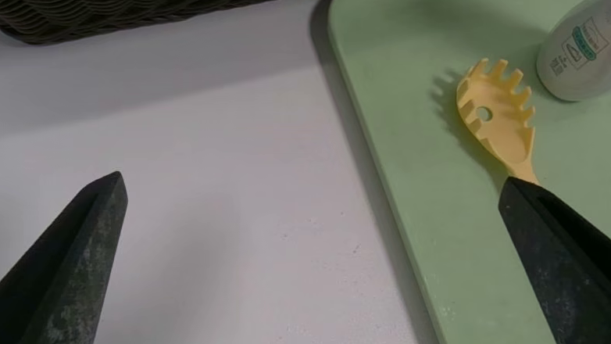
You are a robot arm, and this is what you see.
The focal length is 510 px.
Prompt: i need the depth for the spot at pixel column 495, row 327
Response: approximately 25.0 centimeters

Prompt: Report the point-to-point distance between the spot at pixel column 355, row 67 and the spot at pixel column 193, row 49.
Response: approximately 9.2 centimeters

Prompt: State how much farther from the camera the spot at pixel column 402, row 124 is than the spot at pixel column 22, row 324.
Response: approximately 21.1 centimeters

